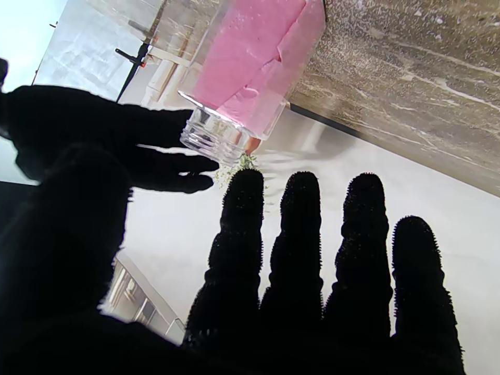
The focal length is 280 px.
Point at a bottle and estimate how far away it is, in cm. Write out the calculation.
Location: (263, 34)
Endpoints: (199, 46), (290, 91)
Size in the image = sqrt((290 - 199)^2 + (91 - 46)^2) = 102 px
Actual size: about 7.0 cm
Depth = focal length * actual size / size in the image = 280 * 7.0 / 102 = 19.2 cm
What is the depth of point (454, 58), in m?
0.180
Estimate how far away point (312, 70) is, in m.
0.330
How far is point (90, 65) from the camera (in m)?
2.109
